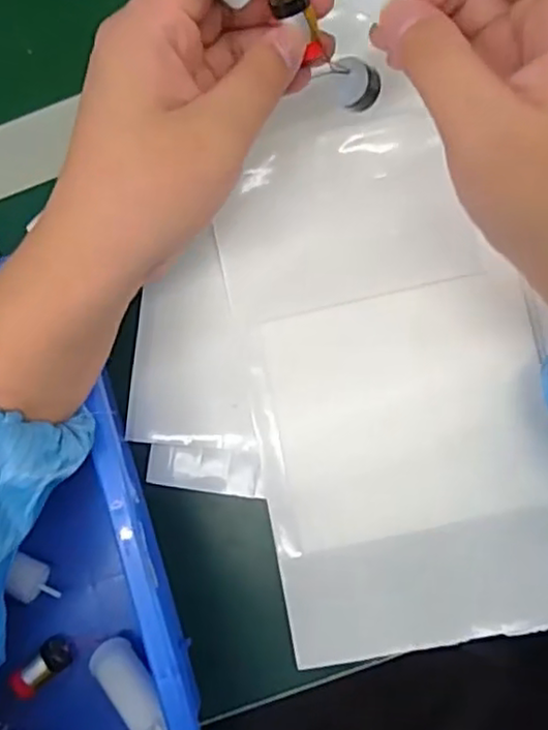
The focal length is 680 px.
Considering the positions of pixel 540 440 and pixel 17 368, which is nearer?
pixel 17 368

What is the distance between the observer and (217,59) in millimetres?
288

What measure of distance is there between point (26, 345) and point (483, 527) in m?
0.23

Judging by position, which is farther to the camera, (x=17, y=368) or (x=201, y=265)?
(x=201, y=265)

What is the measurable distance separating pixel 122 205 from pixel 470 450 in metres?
0.20

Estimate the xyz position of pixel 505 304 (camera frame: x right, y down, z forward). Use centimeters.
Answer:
(11.5, -3.1, 33.6)

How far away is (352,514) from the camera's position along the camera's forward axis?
0.34 meters

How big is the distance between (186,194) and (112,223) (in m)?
0.03

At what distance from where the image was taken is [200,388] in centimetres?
35.3

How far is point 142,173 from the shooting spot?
24.4cm

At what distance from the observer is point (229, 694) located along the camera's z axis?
0.34m

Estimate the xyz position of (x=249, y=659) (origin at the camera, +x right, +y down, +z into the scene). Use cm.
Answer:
(-1.2, 14.3, 34.0)

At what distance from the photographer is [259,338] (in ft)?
1.15

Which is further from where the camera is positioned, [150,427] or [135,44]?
[150,427]

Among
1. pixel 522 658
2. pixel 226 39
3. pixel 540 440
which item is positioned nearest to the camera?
pixel 226 39

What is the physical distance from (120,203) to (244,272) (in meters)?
0.12

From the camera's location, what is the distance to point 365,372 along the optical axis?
34.3cm

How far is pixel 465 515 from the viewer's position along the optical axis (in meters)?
0.34

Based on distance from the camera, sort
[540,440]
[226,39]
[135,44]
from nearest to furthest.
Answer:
[135,44]
[226,39]
[540,440]

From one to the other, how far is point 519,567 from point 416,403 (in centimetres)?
9.3

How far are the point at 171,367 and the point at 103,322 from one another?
8.8cm

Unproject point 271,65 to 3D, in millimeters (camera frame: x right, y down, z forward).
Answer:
(-1, -119, 265)

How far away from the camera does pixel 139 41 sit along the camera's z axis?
0.794ft
